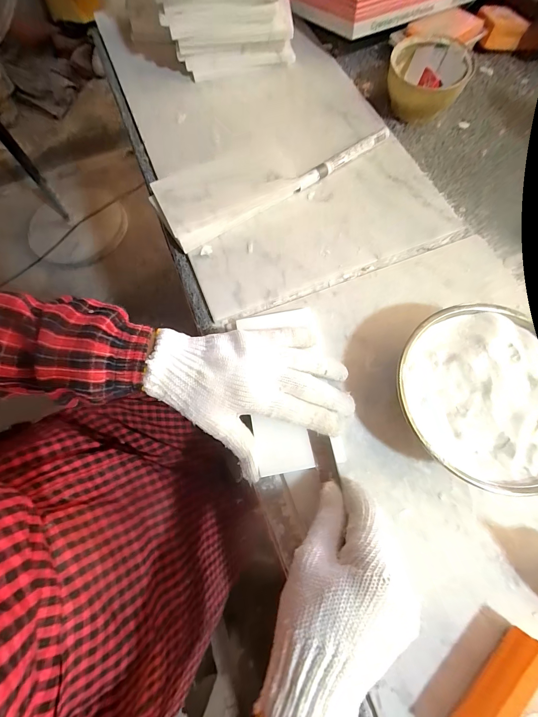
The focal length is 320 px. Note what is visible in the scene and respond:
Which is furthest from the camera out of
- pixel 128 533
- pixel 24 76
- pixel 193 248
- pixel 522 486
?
pixel 24 76

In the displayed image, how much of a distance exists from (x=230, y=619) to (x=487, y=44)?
1.429 metres

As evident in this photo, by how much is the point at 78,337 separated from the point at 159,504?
217 mm

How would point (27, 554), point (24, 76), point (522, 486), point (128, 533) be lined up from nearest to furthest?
1. point (27, 554)
2. point (522, 486)
3. point (128, 533)
4. point (24, 76)

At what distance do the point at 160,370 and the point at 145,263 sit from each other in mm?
1239

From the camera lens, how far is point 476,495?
270mm

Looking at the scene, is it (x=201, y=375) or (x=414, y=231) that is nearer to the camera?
(x=201, y=375)

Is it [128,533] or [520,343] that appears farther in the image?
[128,533]

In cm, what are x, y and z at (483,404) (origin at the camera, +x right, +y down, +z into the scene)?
(17.1, 3.7, 25.1)

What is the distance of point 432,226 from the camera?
0.362 m

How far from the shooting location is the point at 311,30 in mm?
490

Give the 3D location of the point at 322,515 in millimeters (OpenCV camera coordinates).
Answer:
(40, 118, 236)

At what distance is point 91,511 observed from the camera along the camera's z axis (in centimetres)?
29.0

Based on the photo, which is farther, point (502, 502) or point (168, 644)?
point (168, 644)

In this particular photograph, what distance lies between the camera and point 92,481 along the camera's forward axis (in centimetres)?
31.8

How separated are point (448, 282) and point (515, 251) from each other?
0.106 metres

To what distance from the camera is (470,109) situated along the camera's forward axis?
43.8cm

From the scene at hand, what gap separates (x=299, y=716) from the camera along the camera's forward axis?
16.4 centimetres

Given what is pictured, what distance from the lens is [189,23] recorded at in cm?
38.9

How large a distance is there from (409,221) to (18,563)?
44.2cm

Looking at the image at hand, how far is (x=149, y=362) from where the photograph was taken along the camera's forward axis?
24.7 cm

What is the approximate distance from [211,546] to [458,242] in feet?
1.600

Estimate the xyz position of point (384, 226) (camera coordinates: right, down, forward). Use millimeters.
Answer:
(131, -150, 359)
